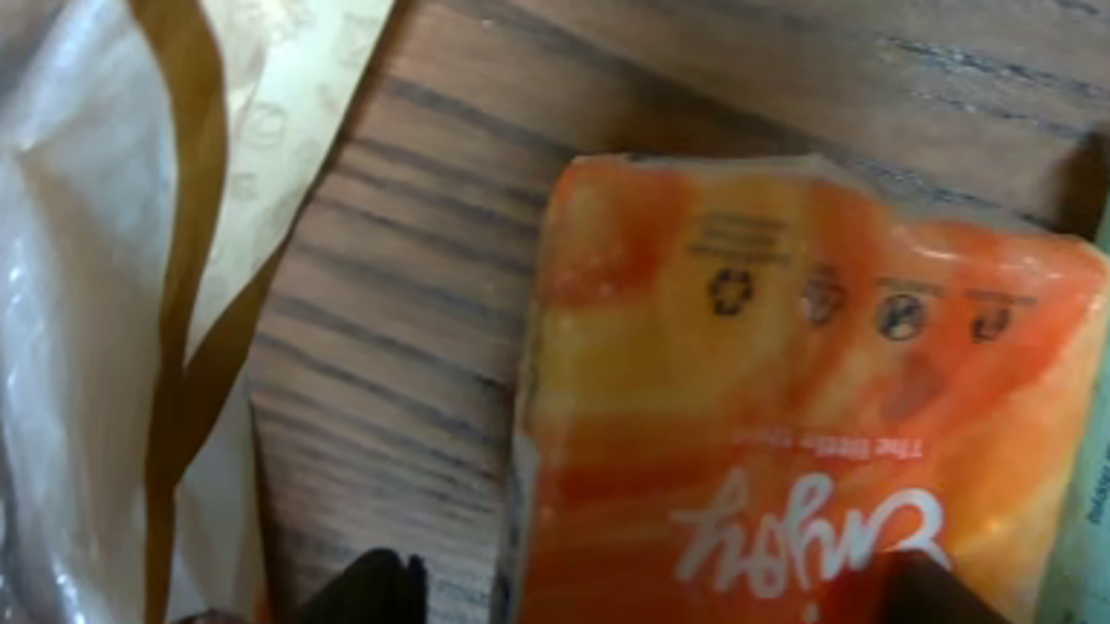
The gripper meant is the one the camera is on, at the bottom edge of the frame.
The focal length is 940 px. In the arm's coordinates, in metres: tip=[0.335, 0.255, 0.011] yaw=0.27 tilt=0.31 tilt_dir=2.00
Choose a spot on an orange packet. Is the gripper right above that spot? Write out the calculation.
Orange packet: at (805, 388)
Where the gripper would land: (656, 603)
Gap right in the picture: about 0.013 m
Gap up in the picture: about 0.024 m
Picture right, in the arm's axes = (cos(yaw), sin(yaw)) = (cos(0.27), sin(0.27)) = (0.964, 0.267)
Picture up, in the arm's axes = (-sin(yaw), cos(yaw)) = (-0.267, 0.964)
Move = gap right * picture right + gap up * picture up = 0.013 * (0.964, 0.267) + 0.024 * (-0.267, 0.964) = (0.006, 0.027) m
Goal = tip + move = (0.335, 0.255) + (0.006, 0.027) = (0.341, 0.282) m
Distance to move = sqrt(0.006^2 + 0.027^2) = 0.028 m
Lined up (within 0.02 m)? 0.028 >= 0.02, so no
